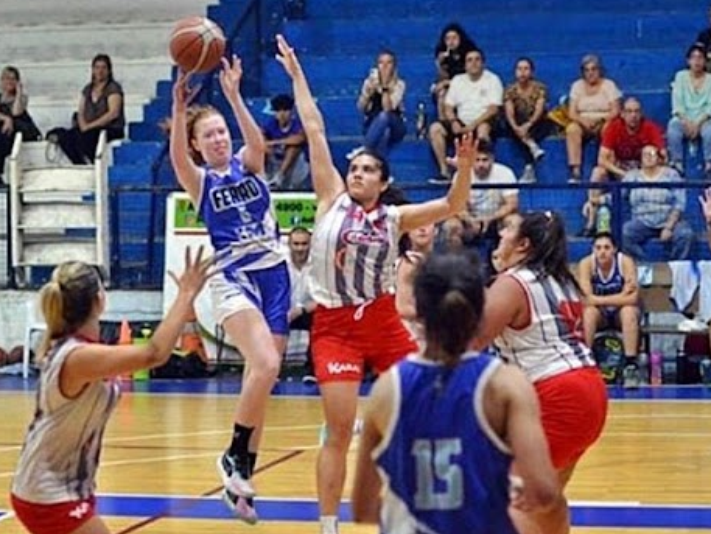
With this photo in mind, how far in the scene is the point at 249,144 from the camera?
716 cm

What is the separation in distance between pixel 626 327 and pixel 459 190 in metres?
7.02

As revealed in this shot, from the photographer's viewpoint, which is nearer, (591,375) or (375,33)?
(591,375)

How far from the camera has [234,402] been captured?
12.6 m

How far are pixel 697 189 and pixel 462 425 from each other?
11.0m

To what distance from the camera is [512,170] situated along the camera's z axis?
15.4 meters

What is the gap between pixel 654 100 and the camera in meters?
16.0

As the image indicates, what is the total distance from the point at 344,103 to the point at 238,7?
7.95 feet

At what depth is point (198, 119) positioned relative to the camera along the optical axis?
7.22m

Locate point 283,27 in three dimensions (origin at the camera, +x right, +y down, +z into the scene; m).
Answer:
(-0.82, -2.73, 17.83)

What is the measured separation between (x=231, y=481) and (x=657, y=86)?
10.6m

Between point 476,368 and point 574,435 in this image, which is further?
point 574,435

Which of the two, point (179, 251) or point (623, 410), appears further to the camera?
point (179, 251)

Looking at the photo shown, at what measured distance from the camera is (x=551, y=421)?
556cm

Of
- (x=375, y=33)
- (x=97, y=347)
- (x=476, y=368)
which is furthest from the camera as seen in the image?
(x=375, y=33)

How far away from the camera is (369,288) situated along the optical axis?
6598mm

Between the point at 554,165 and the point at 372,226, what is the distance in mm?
9224

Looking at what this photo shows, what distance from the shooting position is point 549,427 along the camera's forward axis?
18.2 feet

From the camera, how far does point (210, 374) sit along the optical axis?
47.9ft

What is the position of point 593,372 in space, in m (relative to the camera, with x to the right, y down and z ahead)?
(0.86, 0.38, 5.69)

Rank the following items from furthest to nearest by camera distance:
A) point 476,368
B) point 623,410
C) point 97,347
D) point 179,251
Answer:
point 179,251
point 623,410
point 97,347
point 476,368

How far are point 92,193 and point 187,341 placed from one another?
2251 millimetres

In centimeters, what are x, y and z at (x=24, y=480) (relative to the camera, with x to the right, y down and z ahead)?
(-106, 68, 497)
